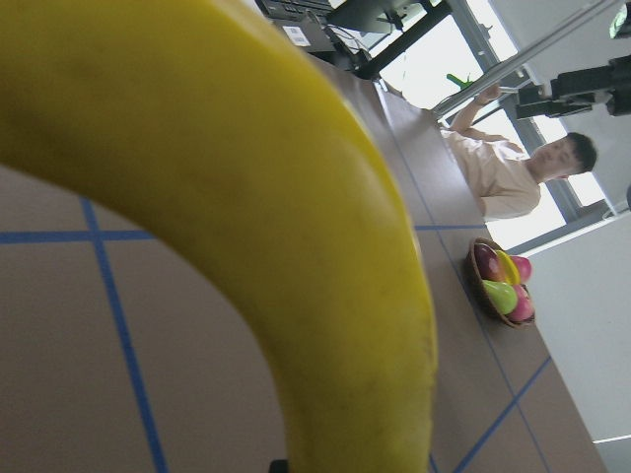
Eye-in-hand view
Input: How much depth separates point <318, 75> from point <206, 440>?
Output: 31.6 centimeters
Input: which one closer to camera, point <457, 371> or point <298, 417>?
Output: Point <298, 417>
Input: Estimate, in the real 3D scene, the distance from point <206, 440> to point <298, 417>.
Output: 33.7 centimeters
